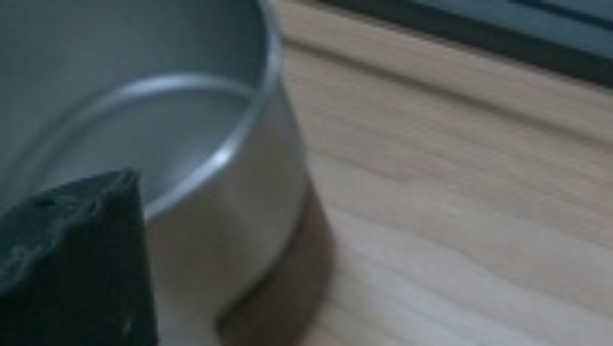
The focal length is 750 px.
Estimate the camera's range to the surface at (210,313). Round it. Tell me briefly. Along the camera's viewing axis, the surface at (210,313) is 16 cm out.
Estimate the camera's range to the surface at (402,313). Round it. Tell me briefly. Along the camera's viewing axis, the surface at (402,313) is 20 cm out.
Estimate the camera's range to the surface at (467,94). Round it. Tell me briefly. Along the camera's viewing axis, the surface at (467,94) is 23 cm out.
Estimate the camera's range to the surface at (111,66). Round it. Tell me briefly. Along the camera's viewing axis, the surface at (111,66) is 19 cm out.
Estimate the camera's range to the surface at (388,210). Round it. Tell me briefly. Along the camera's viewing axis, the surface at (388,210) is 21 cm out.
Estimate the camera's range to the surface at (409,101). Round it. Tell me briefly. Along the camera's viewing axis, the surface at (409,101) is 24 cm out.
